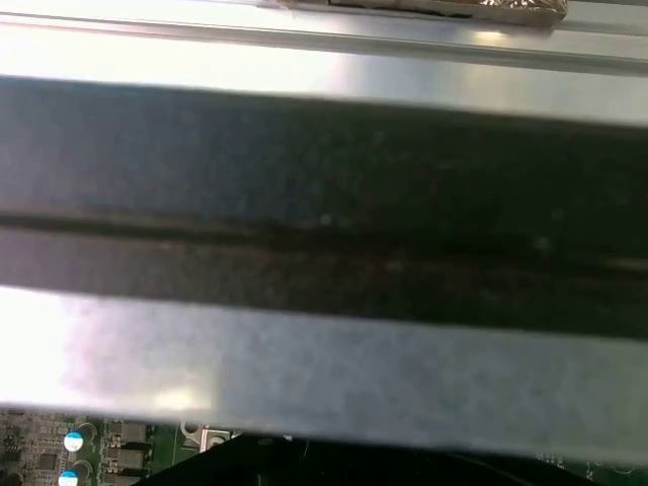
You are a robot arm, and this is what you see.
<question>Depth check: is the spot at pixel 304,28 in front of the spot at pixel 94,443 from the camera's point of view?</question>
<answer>no</answer>
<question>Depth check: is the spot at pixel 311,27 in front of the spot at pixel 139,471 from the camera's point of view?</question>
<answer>no</answer>
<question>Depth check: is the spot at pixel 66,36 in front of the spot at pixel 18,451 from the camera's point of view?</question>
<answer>no</answer>
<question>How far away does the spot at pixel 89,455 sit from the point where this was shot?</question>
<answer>16.4 cm</answer>
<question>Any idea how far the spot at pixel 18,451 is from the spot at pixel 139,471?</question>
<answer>5.2 cm</answer>
